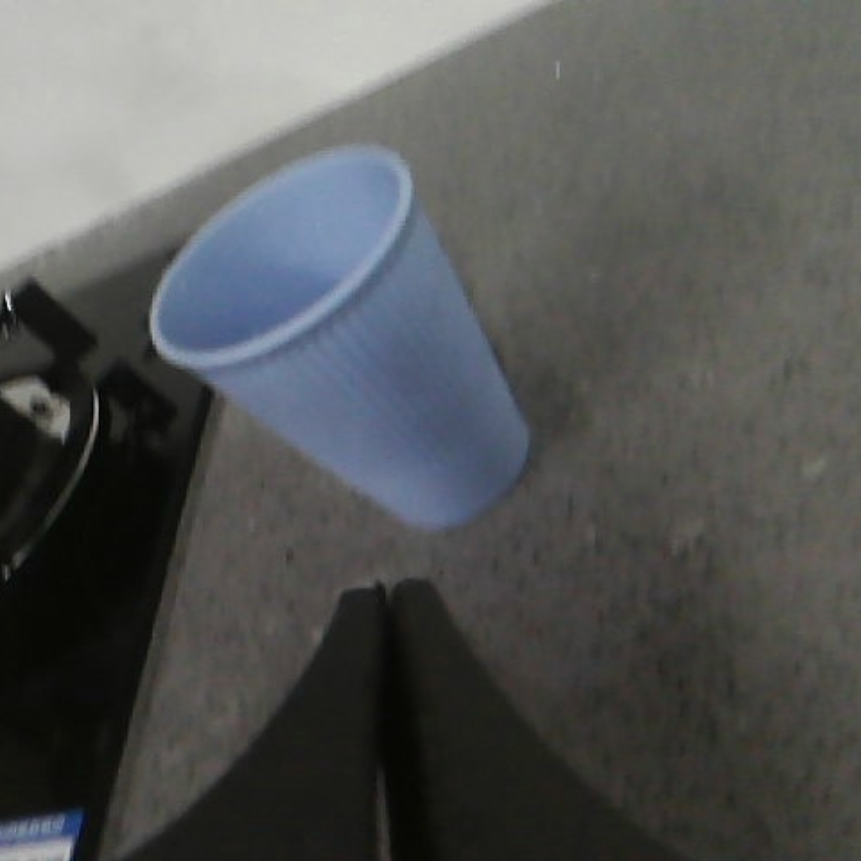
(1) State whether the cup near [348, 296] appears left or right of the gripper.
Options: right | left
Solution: left
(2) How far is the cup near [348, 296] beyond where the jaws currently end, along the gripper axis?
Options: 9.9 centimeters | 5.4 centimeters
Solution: 9.9 centimeters
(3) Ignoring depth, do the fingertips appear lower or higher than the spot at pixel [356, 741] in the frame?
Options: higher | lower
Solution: higher
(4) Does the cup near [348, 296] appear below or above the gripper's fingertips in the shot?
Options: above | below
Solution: above
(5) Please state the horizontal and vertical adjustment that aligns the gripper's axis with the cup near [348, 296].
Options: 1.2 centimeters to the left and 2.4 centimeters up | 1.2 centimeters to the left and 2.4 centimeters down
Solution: 1.2 centimeters to the left and 2.4 centimeters up
